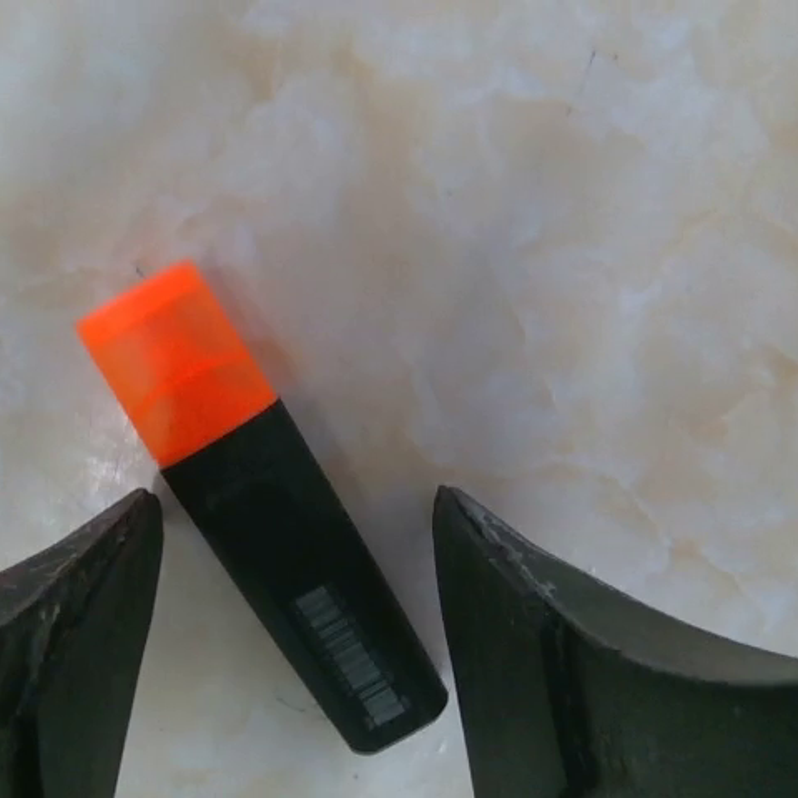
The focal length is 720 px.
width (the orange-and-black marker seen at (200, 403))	0.026 metres
